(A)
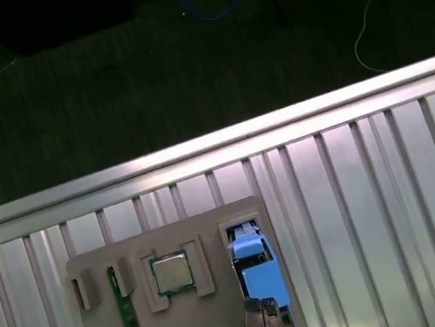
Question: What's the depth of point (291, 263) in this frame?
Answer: 34.0 cm

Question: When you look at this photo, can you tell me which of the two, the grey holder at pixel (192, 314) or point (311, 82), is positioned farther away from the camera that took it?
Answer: point (311, 82)

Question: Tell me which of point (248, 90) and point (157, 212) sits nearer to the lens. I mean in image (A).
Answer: point (157, 212)

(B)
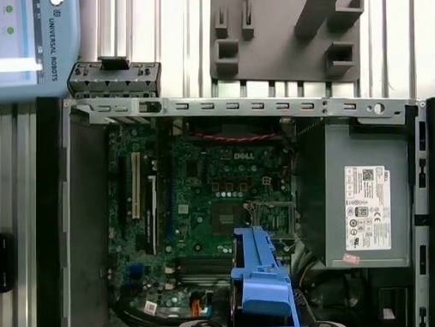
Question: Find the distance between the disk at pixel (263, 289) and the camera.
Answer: 12.2 cm

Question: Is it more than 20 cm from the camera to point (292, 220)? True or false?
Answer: true

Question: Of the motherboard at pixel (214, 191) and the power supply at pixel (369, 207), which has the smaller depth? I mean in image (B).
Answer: the power supply

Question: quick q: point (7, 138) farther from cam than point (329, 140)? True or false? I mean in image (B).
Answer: true

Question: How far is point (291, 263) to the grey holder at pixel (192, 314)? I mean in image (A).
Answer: 11.0 cm

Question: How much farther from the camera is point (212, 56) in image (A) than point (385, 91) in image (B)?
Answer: 72.8 cm

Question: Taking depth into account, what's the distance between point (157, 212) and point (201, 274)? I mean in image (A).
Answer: 7.6 cm

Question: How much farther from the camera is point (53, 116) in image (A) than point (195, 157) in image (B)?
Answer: 73.9 cm

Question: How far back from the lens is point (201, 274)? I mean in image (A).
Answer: 32.8 cm

